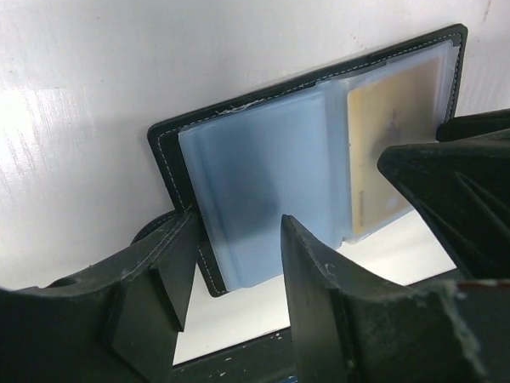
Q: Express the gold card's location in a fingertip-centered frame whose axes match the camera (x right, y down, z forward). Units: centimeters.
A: [7.4, -5.1, 1.1]
